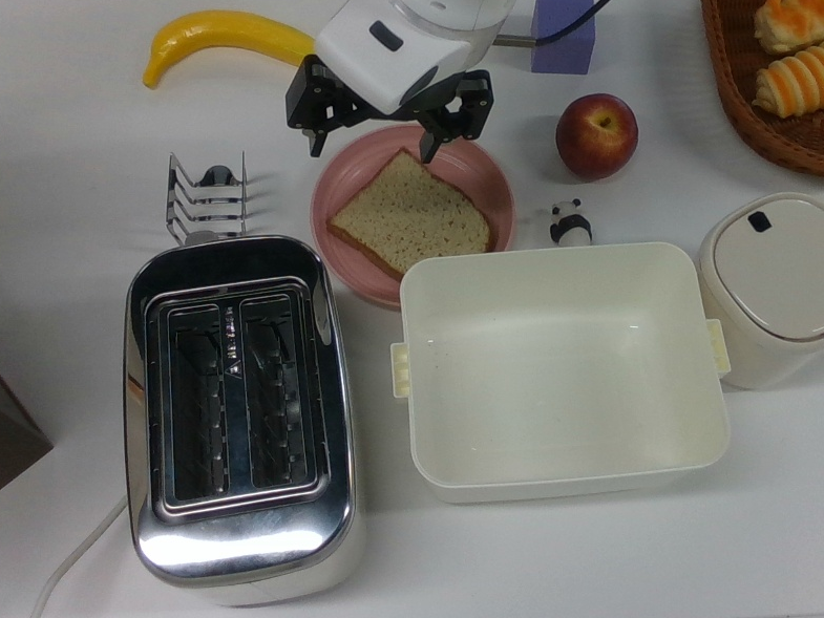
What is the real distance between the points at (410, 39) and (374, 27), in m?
0.023
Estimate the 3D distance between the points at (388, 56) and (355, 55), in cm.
2.0
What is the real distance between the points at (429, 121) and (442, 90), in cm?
6.8
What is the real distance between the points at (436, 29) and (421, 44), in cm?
1.3
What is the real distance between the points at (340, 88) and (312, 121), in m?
0.033
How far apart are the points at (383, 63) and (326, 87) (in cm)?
12.3
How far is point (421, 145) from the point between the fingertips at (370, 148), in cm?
4.4
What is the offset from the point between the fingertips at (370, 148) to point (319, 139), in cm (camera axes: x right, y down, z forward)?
-3.5, -0.3, -4.3
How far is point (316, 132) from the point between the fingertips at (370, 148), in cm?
5.8
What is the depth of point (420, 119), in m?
0.695
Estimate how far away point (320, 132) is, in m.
0.709
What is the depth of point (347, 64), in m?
0.555
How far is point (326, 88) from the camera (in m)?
0.670
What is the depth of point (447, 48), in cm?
56.3
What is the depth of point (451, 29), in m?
0.560
